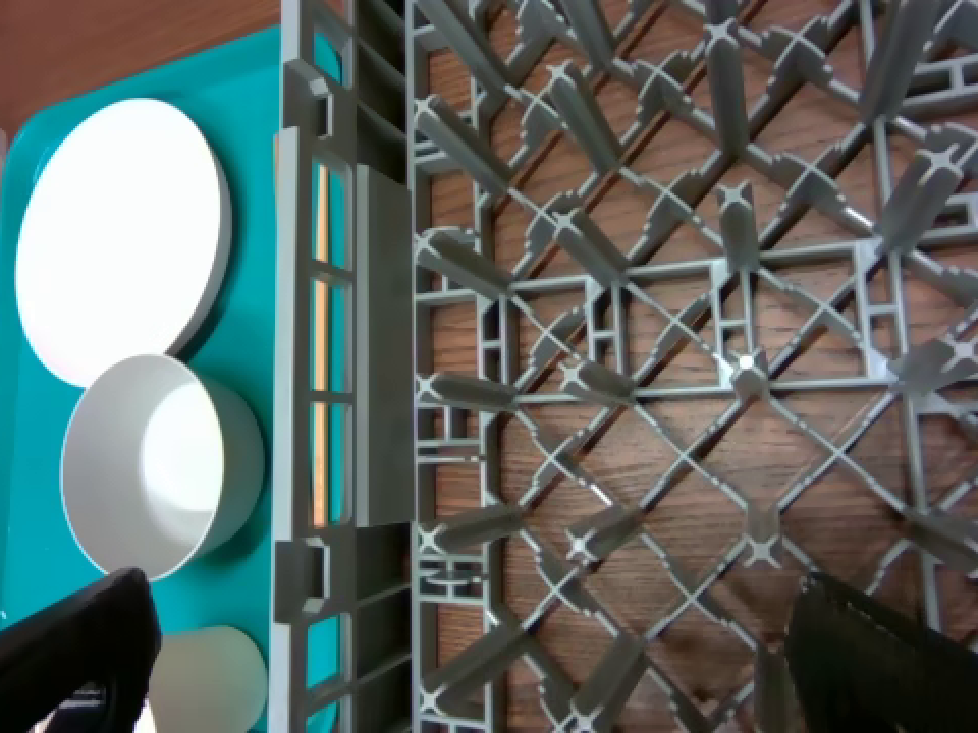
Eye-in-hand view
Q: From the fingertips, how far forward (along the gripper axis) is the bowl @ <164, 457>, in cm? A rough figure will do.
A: 26
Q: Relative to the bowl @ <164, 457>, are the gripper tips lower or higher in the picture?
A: lower
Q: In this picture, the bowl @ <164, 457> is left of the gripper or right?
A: left
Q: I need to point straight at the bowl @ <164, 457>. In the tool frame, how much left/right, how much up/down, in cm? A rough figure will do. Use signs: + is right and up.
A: -19, -14
